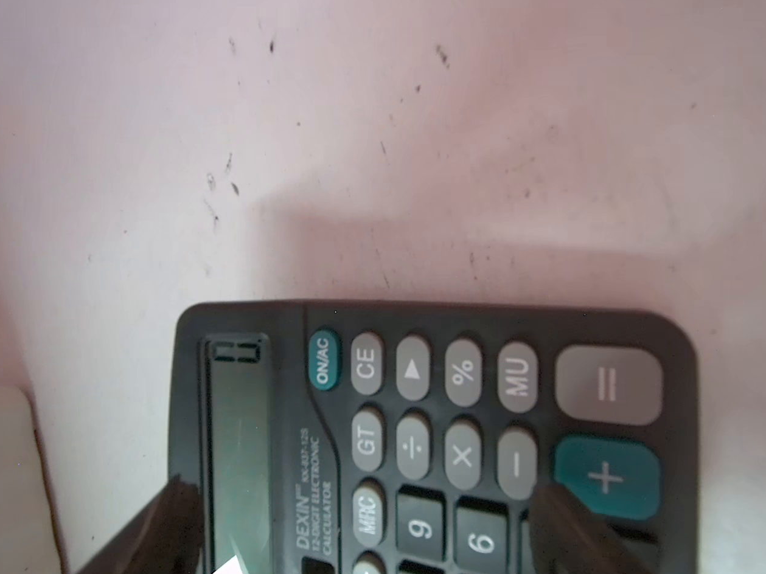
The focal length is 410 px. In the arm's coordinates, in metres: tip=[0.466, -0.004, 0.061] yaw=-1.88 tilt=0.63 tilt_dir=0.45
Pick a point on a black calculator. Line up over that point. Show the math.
Black calculator: pixel (441, 417)
Spot straight below the gripper: (405, 472)
Error right in the image ≈ 0.009 m
Error up in the image ≈ 0.014 m
Image right, in the arm's axes = (cos(yaw), sin(yaw)) = (cos(-1.88), sin(-1.88)) = (-0.304, -0.953)
Image up, in the arm's axes = (-sin(yaw), cos(yaw)) = (0.953, -0.304)
Move = error right × image right + error up × image up = 0.009 × (-0.304, -0.953) + 0.014 × (0.953, -0.304) = (0.011, -0.013) m
New position = tip + move = (0.466, -0.004) + (0.011, -0.013) = (0.477, -0.017) m
Length of the move = √(0.011² + (-0.013)²) = 0.017 m
Already lined up (within 0.02 m)? 0.017 < 0.02, so yes
